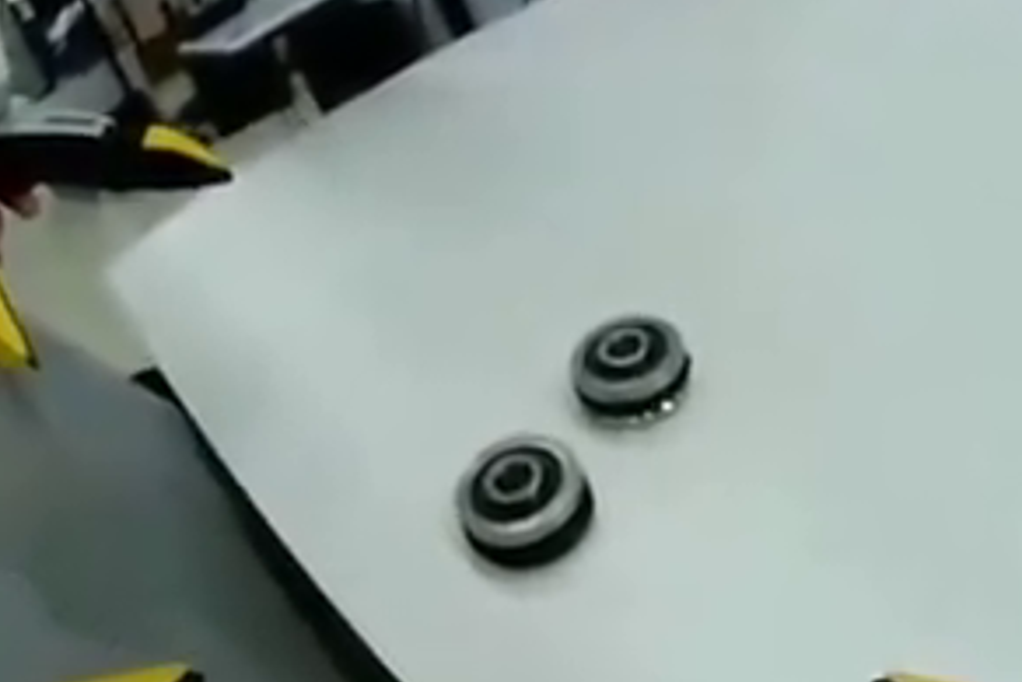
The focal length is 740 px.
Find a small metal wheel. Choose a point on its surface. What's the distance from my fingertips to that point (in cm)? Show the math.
Where the fingertips would meet: pixel (561, 657), depth ≈ 12.5 cm
Small metal wheel: pixel (523, 494), depth ≈ 22.3 cm
Forward = object depth − fingertip depth = 22.3 − 12.5 = 9.8 cm
Right of the fingertips ≈ -0.9 cm
Down from the fingertips ≈ -0.8 cm
Total distance = √(forward² + right² + down²) = √(9.8² + (-0.9)² + (-0.8)²) = 9.9 cm
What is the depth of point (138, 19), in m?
3.494
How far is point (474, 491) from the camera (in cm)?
23.2
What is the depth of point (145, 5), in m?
3.534
